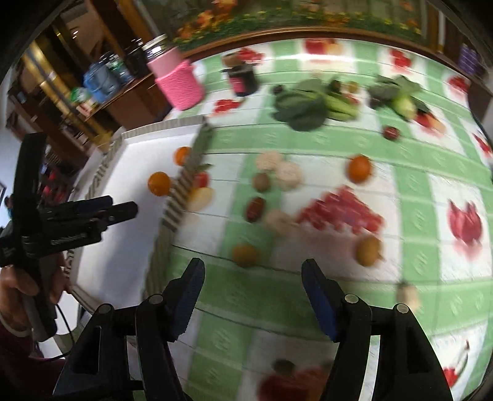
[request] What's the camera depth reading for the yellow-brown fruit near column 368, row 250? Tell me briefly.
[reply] I'd say 0.138 meters.
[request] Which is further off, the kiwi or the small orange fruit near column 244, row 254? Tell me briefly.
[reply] That would be the kiwi.
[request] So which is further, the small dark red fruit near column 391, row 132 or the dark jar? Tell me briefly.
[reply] That would be the dark jar.
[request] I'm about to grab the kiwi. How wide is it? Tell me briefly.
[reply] 0.021 meters or so.
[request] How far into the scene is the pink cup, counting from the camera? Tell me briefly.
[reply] Estimated at 0.295 meters.
